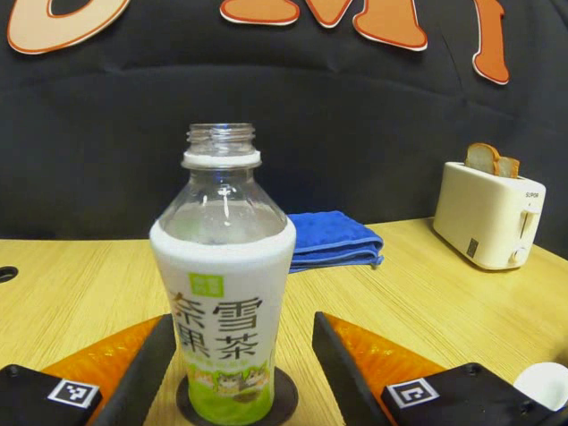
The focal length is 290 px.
distance camera to the folded blue towel at pixel x=335, y=239	41 centimetres
depth to point x=91, y=29	27 centimetres
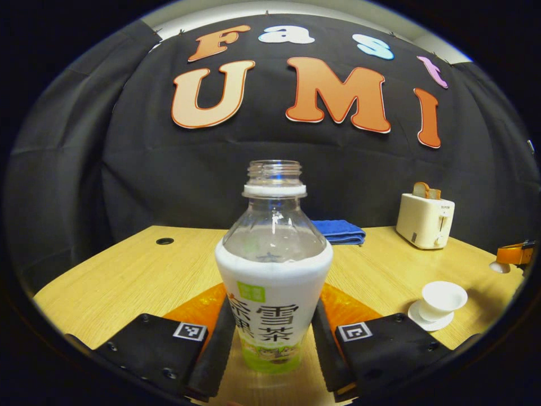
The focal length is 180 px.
distance camera to point x=367, y=91	44 centimetres
depth to point x=147, y=310	17 centimetres
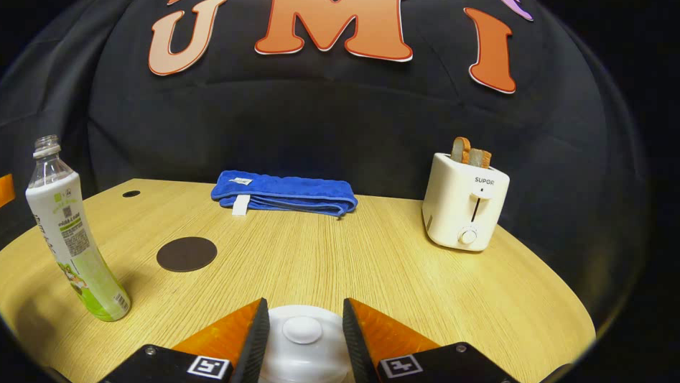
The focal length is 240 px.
distance camera to the dark round coaster at pixel x=187, y=254	29 centimetres
depth to the white teacup lid at pixel x=302, y=353	10 centimetres
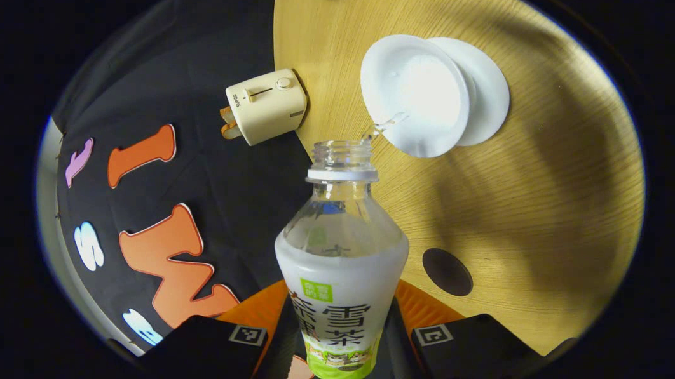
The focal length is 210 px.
distance camera to point x=211, y=312	36 centimetres
depth to point x=324, y=206	9 centimetres
